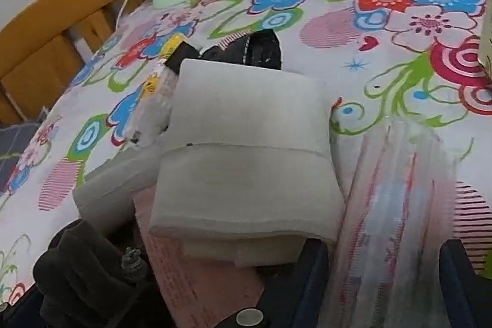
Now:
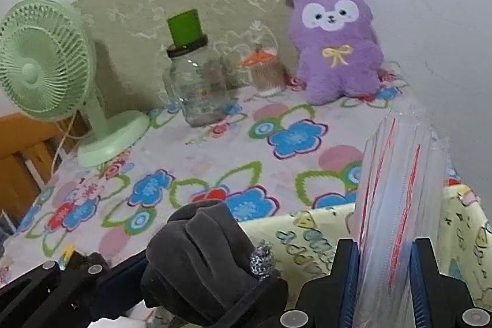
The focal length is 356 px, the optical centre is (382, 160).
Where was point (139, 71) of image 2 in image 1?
out of view
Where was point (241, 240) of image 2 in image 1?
moved
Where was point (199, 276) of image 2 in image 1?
moved
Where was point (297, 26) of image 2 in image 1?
out of view
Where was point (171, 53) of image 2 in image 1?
out of view
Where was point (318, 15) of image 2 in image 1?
out of view
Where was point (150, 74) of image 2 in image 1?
out of view
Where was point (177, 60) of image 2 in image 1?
out of view
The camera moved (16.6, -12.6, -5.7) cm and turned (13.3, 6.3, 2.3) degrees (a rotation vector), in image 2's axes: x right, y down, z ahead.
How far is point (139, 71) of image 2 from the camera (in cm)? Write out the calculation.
In image 1: out of view, so can't triangulate
Depth ≈ 58.4 cm
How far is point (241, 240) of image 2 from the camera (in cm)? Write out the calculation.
In image 1: it moved, so can't triangulate
Depth ≈ 12.5 cm
